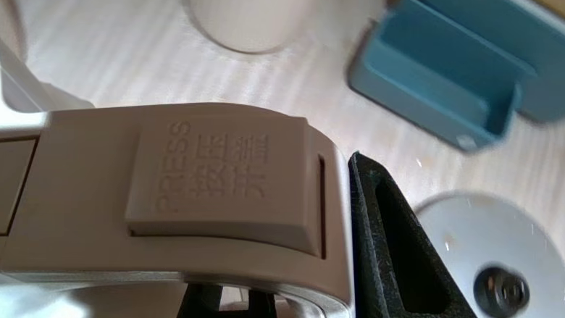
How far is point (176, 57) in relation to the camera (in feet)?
1.087

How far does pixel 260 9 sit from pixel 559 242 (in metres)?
0.287

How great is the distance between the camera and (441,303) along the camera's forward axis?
3.21 inches

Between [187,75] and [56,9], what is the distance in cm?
9.9

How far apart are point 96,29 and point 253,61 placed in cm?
11.0

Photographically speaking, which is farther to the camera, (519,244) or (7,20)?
(519,244)

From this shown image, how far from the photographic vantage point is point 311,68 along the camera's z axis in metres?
0.354

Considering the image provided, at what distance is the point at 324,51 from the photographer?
362 millimetres

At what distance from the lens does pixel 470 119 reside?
0.371 meters

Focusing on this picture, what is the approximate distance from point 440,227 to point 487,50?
0.428 ft

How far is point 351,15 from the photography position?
380 mm

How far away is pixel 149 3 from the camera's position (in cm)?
34.1

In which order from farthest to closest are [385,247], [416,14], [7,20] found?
[416,14]
[7,20]
[385,247]

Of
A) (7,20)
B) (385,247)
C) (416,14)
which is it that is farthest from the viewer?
(416,14)

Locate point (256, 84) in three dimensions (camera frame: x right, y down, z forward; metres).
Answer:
(-0.019, -0.053, 0.339)

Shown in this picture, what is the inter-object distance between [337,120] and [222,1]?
115mm

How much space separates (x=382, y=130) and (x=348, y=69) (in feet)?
0.175

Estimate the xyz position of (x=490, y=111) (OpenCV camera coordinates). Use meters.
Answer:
(0.164, -0.037, 0.373)

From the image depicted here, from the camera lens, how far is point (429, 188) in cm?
34.8

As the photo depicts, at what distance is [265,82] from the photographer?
0.341 m

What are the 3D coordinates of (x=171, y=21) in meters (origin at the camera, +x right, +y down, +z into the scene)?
(-0.080, -0.099, 0.340)

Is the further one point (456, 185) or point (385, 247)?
point (456, 185)

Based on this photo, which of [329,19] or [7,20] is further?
[329,19]
